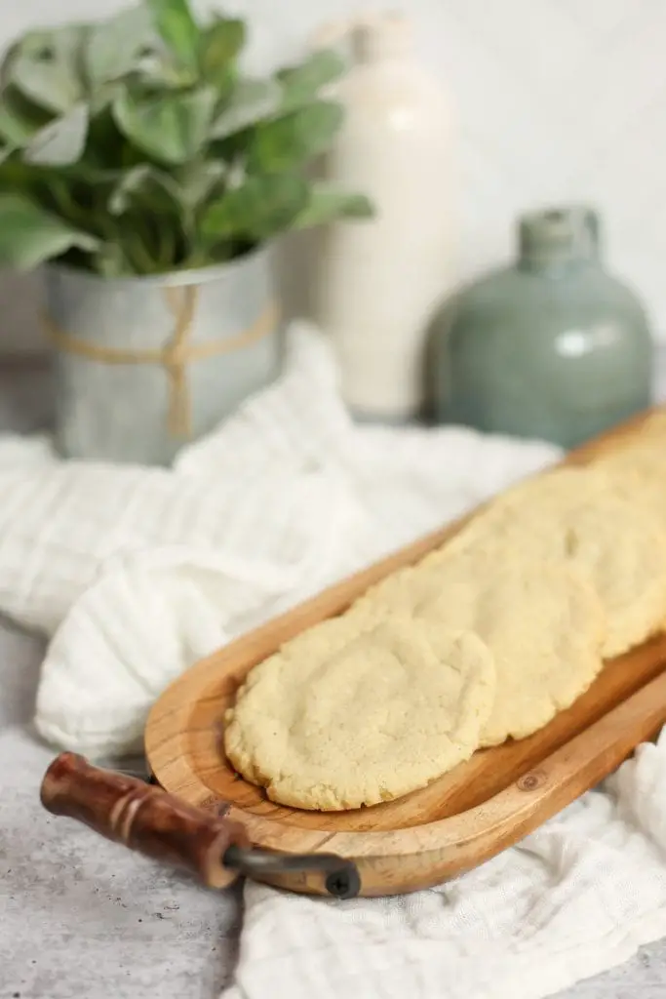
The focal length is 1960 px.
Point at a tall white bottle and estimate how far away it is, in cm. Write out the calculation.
Pixel: (401, 233)
Endpoints: (379, 419), (394, 17)
Size in the image = √((394 - 379)² + (419 - 17)²) = 402 px
Actual size ≈ 24.4 cm
Depth = focal length × actual size / size in the image = 1960 × 24.4 / 402 = 119.0 cm
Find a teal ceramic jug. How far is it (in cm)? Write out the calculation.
Pixel: (543, 339)
Endpoints: (477, 427), (597, 218)
Size in the image = √((597 - 477)² + (427 - 218)²) = 241 px
Actual size ≈ 14.2 cm
Depth = focal length × actual size / size in the image = 1960 × 14.2 / 241 = 115.5 cm
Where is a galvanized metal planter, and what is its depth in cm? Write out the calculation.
Pixel: (157, 355)
Endpoints: (57, 401), (275, 300)
Size in the image = √((275 - 57)² + (401 - 300)²) = 240 px
Actual size ≈ 13.4 cm
Depth = focal length × actual size / size in the image = 1960 × 13.4 / 240 = 109.4 cm
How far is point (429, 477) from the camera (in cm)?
112.8
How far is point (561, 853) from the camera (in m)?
0.84
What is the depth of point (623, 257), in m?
1.30
